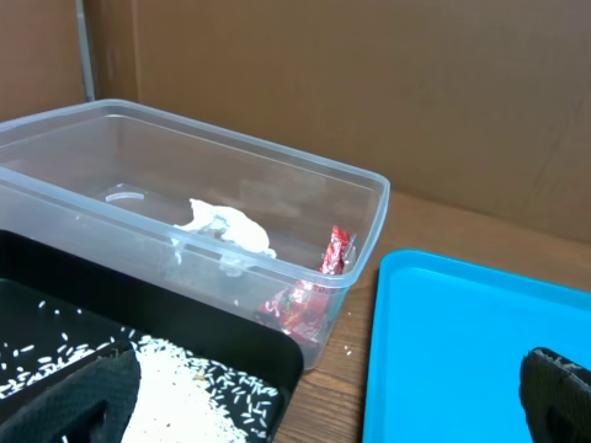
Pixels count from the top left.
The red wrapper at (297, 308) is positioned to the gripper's left.
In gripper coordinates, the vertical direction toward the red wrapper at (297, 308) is down.
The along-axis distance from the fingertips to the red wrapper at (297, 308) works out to 13.5 centimeters.
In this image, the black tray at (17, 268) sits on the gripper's left.
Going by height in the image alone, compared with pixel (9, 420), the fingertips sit higher.
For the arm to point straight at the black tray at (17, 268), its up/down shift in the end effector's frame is 9.4 centimeters down.
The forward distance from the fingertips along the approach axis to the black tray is 18.6 centimeters.
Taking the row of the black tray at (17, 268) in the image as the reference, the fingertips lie below it.
